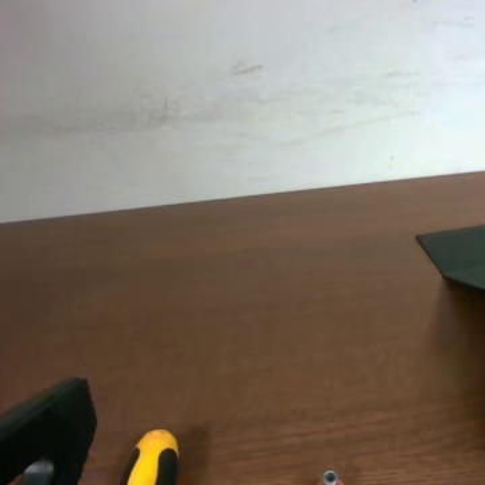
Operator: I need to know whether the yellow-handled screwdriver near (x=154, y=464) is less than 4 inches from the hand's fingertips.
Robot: no
